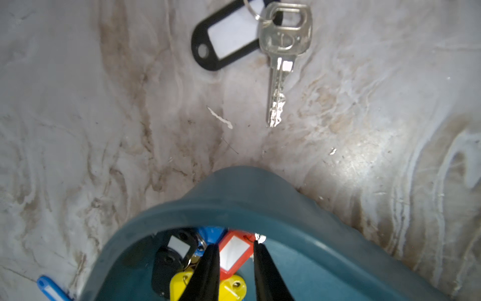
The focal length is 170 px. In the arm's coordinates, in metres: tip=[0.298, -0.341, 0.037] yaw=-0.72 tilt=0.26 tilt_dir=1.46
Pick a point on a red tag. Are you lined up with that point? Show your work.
Red tag: pixel (234, 253)
Where the gripper would land: (241, 231)
Offset right in the picture ~ -0.005 m
Offset up in the picture ~ -0.017 m
Picture right, in the arm's axes = (cos(yaw), sin(yaw)) = (cos(-0.72), sin(-0.72)) = (0.752, -0.659)
Picture up, in the arm's axes = (-sin(yaw), cos(yaw)) = (0.659, 0.752)
Move = offset right * picture right + offset up * picture up = -0.005 * (0.752, -0.659) + (-0.017) * (0.659, 0.752) = (-0.015, -0.009) m
New position = tip + move = (0.298, -0.341) + (-0.015, -0.009) = (0.283, -0.350) m
Distance to move = sqrt((-0.015)**2 + (-0.009)**2) = 0.017 m
Lined up (within 0.02 m)? 0.017 < 0.02, so yes
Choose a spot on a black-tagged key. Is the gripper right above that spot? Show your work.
Black-tagged key: pixel (281, 39)
Where the gripper would land: (241, 231)
Offset right in the picture ~ 0.020 m
Offset up in the picture ~ 0.104 m
Picture right, in the arm's axes = (cos(yaw), sin(yaw)) = (cos(-0.72), sin(-0.72)) = (0.752, -0.659)
Picture up, in the arm's axes = (-sin(yaw), cos(yaw)) = (0.659, 0.752)
Move = offset right * picture right + offset up * picture up = 0.020 * (0.752, -0.659) + 0.104 * (0.659, 0.752) = (0.084, 0.065) m
New position = tip + move = (0.298, -0.341) + (0.084, 0.065) = (0.382, -0.276) m
Distance to move = sqrt(0.084**2 + 0.065**2) = 0.106 m
Lined up (within 0.02 m)? 0.106 >= 0.02, so no
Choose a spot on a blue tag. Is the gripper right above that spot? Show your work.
Blue tag: pixel (49, 287)
Where the gripper would land: (241, 231)
Offset right in the picture ~ -0.205 m
Offset up in the picture ~ -0.095 m
Picture right, in the arm's axes = (cos(yaw), sin(yaw)) = (cos(-0.72), sin(-0.72)) = (0.752, -0.659)
Picture up, in the arm's axes = (-sin(yaw), cos(yaw)) = (0.659, 0.752)
Move = offset right * picture right + offset up * picture up = -0.205 * (0.752, -0.659) + (-0.095) * (0.659, 0.752) = (-0.217, 0.064) m
New position = tip + move = (0.298, -0.341) + (-0.217, 0.064) = (0.081, -0.277) m
Distance to move = sqrt((-0.217)**2 + 0.064**2) = 0.226 m
Lined up (within 0.02 m)? 0.226 >= 0.02, so no
